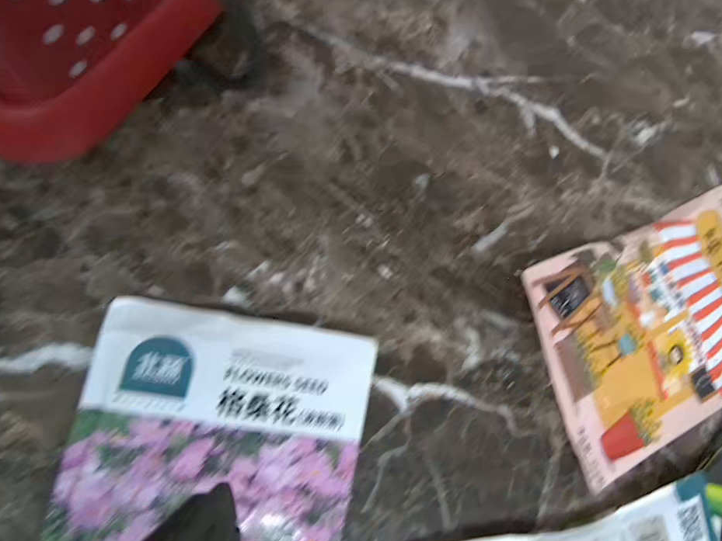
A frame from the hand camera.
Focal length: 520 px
Is the point at (183,469) less than 10 cm out from the lens?
=> Nope.
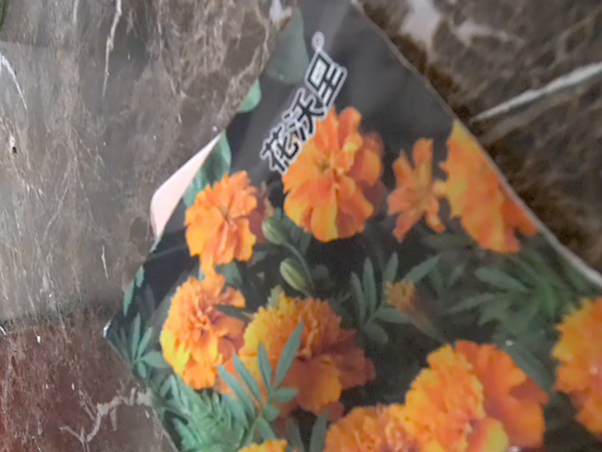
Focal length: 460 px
Is the point at (18,263) less than 20 cm out from the lens?
=> Nope.
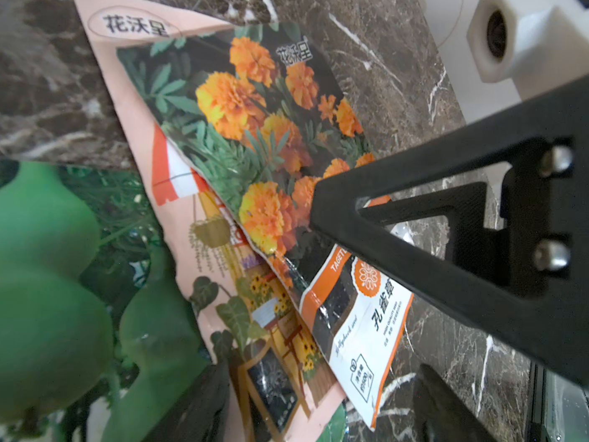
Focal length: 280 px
Is the point at (279,425) less than 23 cm out from the lens?
=> Yep.
